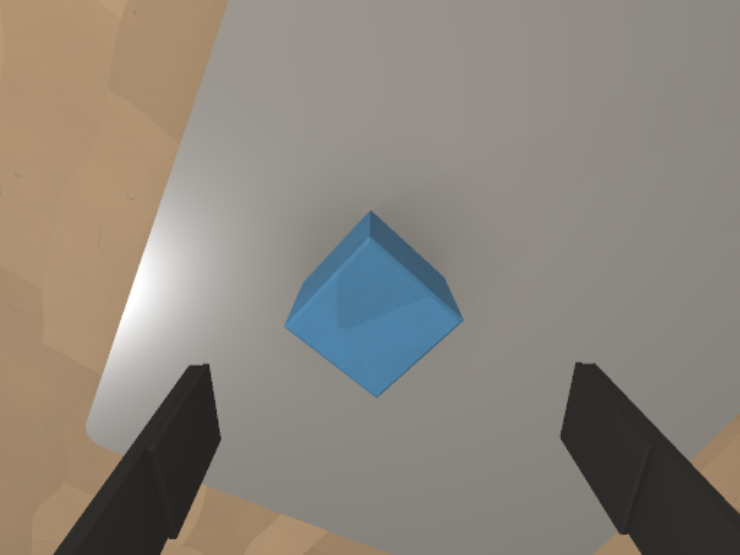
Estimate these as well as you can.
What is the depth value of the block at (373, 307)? ~13.0 cm
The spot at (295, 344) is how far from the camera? ~18.2 cm
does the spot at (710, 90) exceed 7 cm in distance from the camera yes
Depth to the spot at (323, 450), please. ~20.3 cm
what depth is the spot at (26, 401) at ~19.8 cm
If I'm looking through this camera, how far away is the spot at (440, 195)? ~15.8 cm
